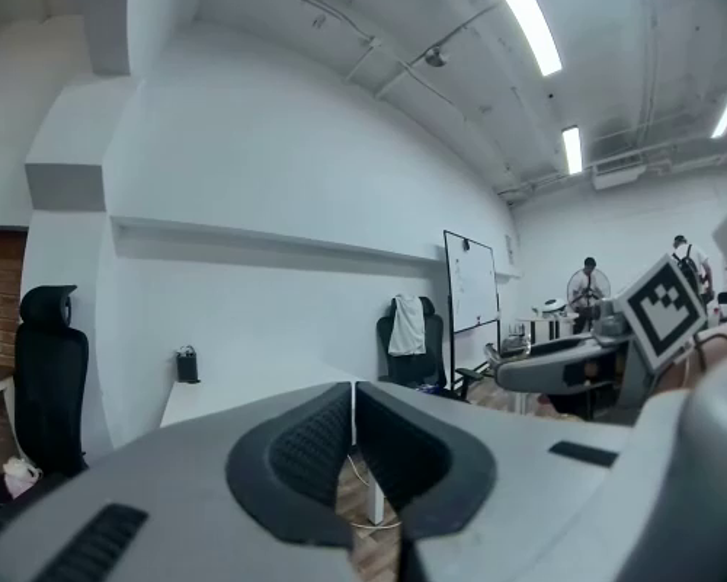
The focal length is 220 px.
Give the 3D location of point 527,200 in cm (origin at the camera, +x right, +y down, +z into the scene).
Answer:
(364.3, -191.6, 400.8)

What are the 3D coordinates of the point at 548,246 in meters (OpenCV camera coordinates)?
(3.778, -0.816, 3.701)

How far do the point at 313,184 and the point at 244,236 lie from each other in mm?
507

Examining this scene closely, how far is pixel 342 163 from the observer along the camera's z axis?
4.410 feet

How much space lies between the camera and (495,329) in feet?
10.496

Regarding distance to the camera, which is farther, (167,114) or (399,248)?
(399,248)

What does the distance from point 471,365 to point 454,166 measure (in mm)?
2576

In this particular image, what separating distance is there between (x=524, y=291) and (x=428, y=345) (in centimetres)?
389.1

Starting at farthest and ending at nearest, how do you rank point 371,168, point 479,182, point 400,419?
point 479,182 → point 371,168 → point 400,419

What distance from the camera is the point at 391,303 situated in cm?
169.8

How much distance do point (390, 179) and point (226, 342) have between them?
64.35 inches

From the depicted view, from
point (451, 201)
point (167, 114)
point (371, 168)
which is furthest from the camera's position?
point (451, 201)

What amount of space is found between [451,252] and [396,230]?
61.5 centimetres

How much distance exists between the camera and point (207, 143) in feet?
2.636

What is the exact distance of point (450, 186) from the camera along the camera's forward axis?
2345mm

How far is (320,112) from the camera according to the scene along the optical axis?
1.253m

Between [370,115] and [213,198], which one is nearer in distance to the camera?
[213,198]

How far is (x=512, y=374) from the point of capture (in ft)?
0.587

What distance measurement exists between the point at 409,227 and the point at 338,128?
95.4 cm

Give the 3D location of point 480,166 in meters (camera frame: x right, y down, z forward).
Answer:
(1.906, -1.943, 2.977)

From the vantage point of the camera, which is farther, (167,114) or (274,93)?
(274,93)

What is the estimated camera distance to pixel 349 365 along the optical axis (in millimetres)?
1479

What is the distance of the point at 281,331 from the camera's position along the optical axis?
3.923 ft
